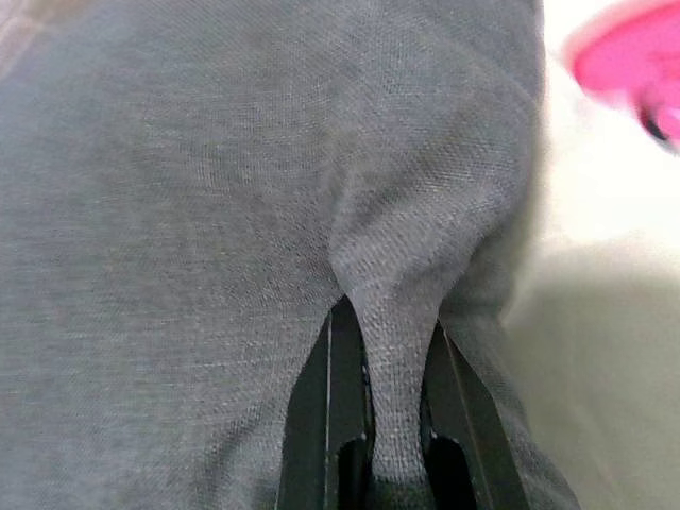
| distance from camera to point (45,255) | 126 mm |
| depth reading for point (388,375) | 74 mm |
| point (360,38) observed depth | 115 mm |
